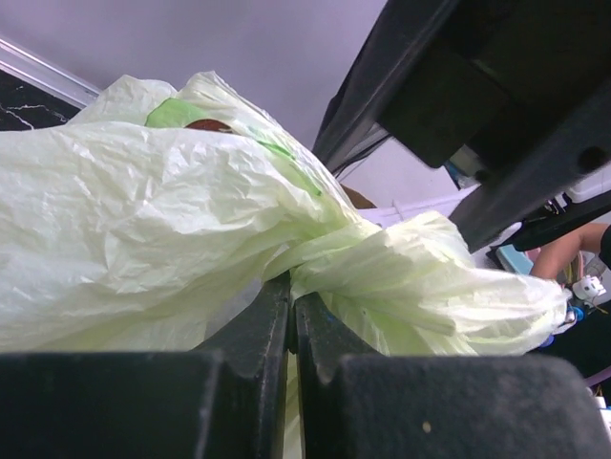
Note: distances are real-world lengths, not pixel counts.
How much distance lies between the spot at (268, 91) and the spot at (273, 256), point to point?
0.528 meters
In this picture, how far from the camera is the spot at (538, 143)?
0.138 meters
Measured from the camera, is the spot at (257, 284) farther than the spot at (268, 91)?
no
I need to know which of the spot at (93, 58) and the spot at (273, 256) is farther from the camera.
the spot at (93, 58)
Has the spot at (286, 47) got more than 1 meter of space between it and the camera?
no
Check whether the distance from the camera to the spot at (439, 59) is below 0.2 meters.
yes
